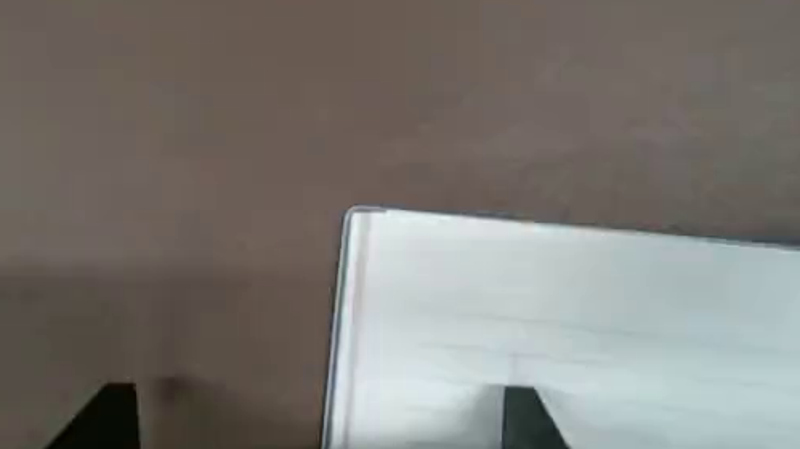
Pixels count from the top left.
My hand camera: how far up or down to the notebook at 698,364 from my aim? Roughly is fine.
Up 1cm
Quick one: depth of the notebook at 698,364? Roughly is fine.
15cm
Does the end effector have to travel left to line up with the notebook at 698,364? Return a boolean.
False
